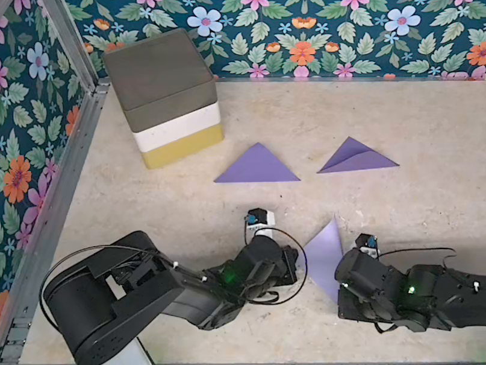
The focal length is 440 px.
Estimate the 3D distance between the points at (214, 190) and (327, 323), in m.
0.375
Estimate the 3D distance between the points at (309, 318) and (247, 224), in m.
0.215
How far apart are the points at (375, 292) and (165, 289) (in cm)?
32.4
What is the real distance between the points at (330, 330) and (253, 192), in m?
0.332
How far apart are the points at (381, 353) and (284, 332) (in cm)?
18.0
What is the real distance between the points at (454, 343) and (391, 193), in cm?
32.4
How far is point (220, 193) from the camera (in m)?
1.006
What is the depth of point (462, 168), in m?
1.059
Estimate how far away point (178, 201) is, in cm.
99.7
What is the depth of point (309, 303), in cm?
85.7
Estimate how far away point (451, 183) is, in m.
1.030
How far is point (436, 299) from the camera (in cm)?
58.2
